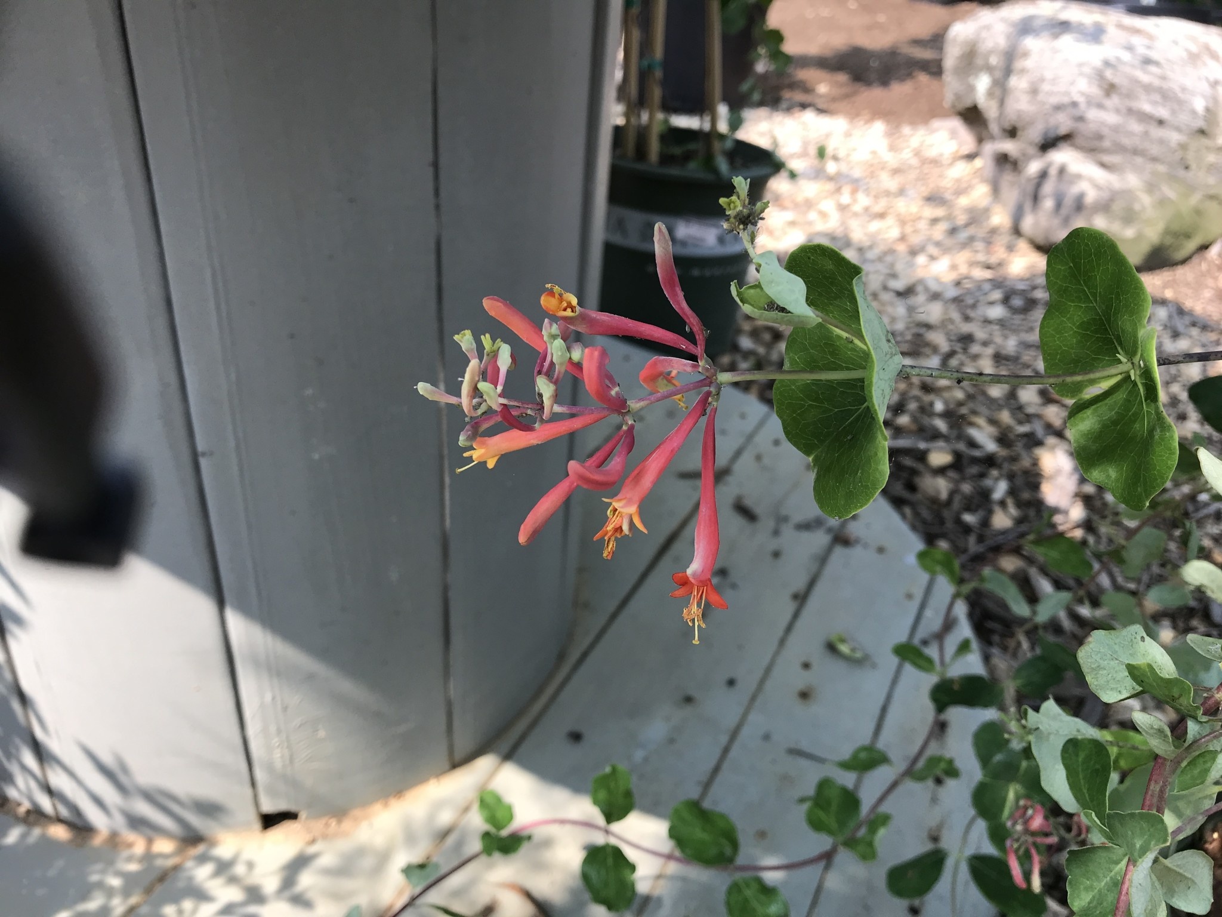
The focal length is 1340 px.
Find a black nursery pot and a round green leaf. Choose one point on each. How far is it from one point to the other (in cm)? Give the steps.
Black nursery pot: pixel (687, 239), depth ≈ 124.4 cm
Round green leaf: pixel (846, 401), depth ≈ 29.8 cm
Gap across the image ≈ 19.2 cm
Depth gap = 124.4 - 29.8 = 94.6 cm
Total distance = sqrt(gap across the image^2 + depth gap^2) = sqrt(19.2^2 + 94.6^2) = 96.5 cm
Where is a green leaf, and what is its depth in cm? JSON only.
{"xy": [1104, 342], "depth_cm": 30.9}
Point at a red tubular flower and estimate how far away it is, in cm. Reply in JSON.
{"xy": [703, 539], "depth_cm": 27.7}
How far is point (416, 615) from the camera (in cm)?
64.1
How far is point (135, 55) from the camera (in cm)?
43.0
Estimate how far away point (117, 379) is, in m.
0.504
